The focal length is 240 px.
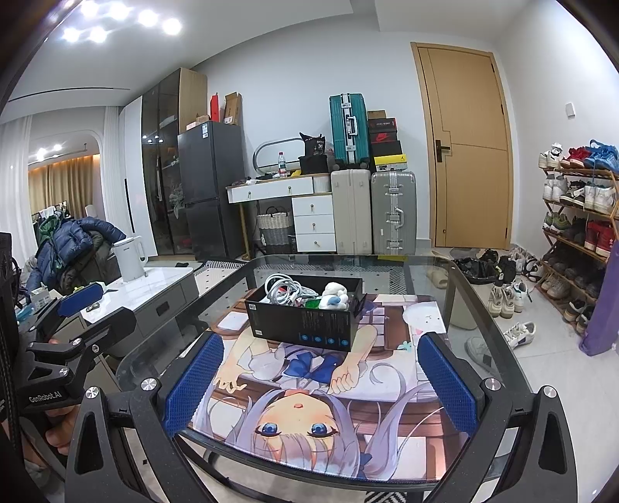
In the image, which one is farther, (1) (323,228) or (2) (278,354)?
(1) (323,228)

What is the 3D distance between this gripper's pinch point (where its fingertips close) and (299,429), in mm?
172

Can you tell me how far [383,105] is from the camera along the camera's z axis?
179.3 centimetres

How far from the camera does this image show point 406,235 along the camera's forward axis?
1.716 metres

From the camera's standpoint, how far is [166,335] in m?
0.413

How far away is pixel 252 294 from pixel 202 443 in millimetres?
253

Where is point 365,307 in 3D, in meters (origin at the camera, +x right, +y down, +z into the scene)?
(0.088, 0.078, 0.466)

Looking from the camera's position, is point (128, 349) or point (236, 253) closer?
point (128, 349)

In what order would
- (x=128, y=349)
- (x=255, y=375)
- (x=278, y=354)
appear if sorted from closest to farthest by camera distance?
(x=255, y=375) → (x=278, y=354) → (x=128, y=349)

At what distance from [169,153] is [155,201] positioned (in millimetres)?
644

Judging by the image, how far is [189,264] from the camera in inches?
90.40

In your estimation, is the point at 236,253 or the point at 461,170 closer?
the point at 461,170

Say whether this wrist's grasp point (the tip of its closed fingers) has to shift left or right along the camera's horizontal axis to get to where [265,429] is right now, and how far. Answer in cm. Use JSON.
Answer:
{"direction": "left", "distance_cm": 6.4}

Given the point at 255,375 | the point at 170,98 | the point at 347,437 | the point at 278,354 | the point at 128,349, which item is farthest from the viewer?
the point at 170,98

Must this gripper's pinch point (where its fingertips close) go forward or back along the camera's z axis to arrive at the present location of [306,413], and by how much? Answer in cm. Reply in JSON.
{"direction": "forward", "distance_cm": 11.4}

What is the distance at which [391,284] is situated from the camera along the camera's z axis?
647 millimetres

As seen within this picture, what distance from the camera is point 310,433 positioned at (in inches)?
8.49

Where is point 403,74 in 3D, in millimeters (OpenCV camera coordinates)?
(788, -1856, 1602)

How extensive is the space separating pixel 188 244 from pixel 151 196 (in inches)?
35.18

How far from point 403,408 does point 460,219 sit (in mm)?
2257

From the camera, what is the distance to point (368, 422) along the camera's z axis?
0.729ft

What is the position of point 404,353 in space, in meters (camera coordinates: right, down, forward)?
(0.125, 0.129, 0.326)

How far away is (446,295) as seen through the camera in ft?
1.707

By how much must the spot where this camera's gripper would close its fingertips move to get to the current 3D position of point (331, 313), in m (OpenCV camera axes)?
(0.014, 0.028, 0.199)

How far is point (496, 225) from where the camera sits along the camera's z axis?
6.197 ft

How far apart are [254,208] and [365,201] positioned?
4.176 ft

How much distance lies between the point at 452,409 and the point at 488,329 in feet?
1.286
